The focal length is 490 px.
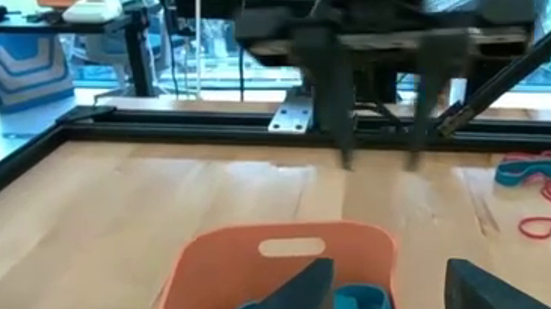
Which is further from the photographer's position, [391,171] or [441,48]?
[391,171]

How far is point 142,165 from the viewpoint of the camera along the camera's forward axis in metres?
0.622

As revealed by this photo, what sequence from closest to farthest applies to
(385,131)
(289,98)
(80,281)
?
(80,281), (385,131), (289,98)

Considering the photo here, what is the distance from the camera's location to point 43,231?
1.647 ft

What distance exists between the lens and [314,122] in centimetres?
66.7

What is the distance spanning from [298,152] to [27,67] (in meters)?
3.150

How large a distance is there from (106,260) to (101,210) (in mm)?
90

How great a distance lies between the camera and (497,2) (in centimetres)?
26.6

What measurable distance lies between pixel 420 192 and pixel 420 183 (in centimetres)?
2.0

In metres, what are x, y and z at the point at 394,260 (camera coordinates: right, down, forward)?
(0.080, 0.071, 0.317)

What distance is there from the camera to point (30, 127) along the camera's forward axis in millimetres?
3099

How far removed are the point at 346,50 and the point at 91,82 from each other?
347.8 cm

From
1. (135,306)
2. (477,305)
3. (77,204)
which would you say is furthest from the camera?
(77,204)

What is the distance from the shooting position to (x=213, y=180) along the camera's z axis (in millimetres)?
580

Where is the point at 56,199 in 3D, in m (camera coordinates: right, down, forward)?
(-0.230, 0.050, 0.556)

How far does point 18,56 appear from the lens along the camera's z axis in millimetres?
3283

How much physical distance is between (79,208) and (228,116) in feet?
0.807

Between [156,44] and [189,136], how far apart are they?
180.8 centimetres

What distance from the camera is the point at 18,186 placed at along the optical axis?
0.589 meters

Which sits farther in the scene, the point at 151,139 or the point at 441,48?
the point at 151,139

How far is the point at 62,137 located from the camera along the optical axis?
69.6 cm

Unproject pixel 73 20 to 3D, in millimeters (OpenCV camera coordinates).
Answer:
(-699, -466, 1880)

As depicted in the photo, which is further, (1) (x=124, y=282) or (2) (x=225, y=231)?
(1) (x=124, y=282)
